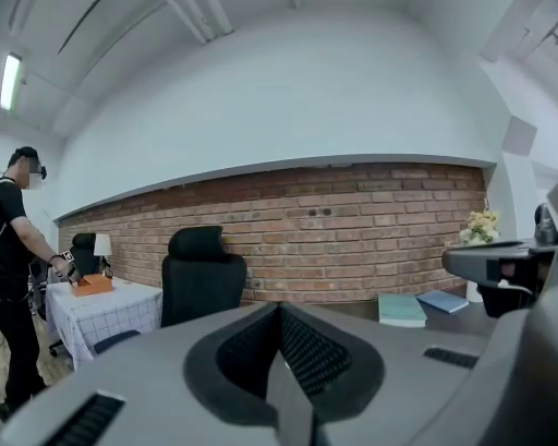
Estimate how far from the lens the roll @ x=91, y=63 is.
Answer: Not in view
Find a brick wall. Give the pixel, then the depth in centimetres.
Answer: x=362, y=230, 73.4 cm
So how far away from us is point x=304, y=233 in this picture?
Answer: Around 78.1 cm
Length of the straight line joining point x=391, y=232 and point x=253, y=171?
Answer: Around 74.2 cm
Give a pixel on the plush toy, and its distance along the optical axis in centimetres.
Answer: No plush toy visible
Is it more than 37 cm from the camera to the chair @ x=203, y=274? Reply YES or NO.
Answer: YES
